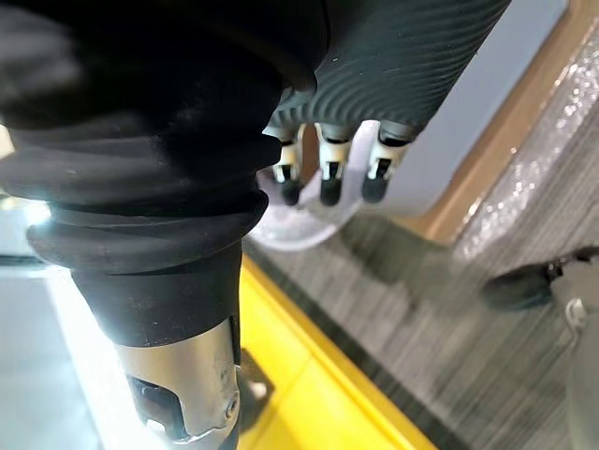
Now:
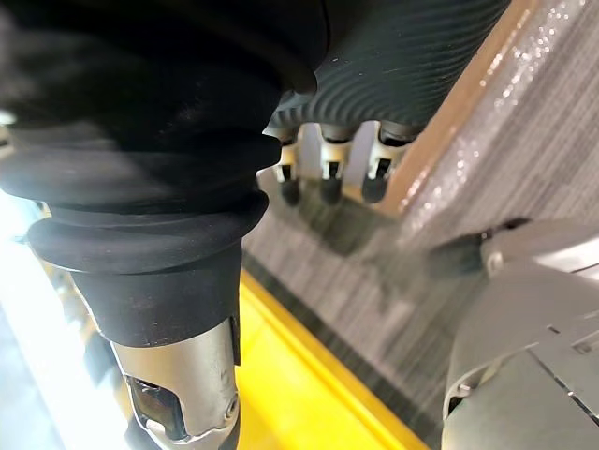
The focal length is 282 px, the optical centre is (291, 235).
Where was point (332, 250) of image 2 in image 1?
[376, 277]
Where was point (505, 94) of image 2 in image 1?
[568, 114]
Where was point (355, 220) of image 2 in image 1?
[400, 247]
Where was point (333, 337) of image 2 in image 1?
[379, 371]
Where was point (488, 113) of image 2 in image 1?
[548, 134]
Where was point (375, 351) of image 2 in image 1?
[427, 388]
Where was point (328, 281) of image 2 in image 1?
[373, 310]
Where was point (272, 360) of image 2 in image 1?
[317, 395]
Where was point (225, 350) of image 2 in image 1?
on the gripper
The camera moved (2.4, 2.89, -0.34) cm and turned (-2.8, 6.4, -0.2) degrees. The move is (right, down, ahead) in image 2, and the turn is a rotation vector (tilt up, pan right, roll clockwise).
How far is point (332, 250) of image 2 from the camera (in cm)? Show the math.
Same point in image 1: (376, 277)
Lens distortion: small
With the camera's turn undone = (376, 277) rotated by (2.8, -6.4, 0.2) degrees = (342, 262)
Parallax in y = 262 - 250 = 12 px
Pixels from centre = 262 - 235 = 27 px
Depth = (focal length * move down - pixels from centre * move ahead) / parallax = (282 * 2.89 - 27 * (-0.34)) / 12 = (814.98 - (-9.18)) / 12 = 824.16 / 12 = 68.7 cm
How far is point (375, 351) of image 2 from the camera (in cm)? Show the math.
Same point in image 1: (427, 388)
Lens distortion: small
With the camera's turn undone = (427, 388) rotated by (2.8, -6.4, 0.2) degrees = (387, 365)
Parallax in y = 365 - 351 = 14 px
Pixels from centre = 365 - 235 = 130 px
Depth = (focal length * move down - pixels from centre * move ahead) / parallax = (282 * 2.89 - 130 * (-0.34)) / 14 = (814.98 - (-44.2)) / 14 = 859.18 / 14 = 61.4 cm
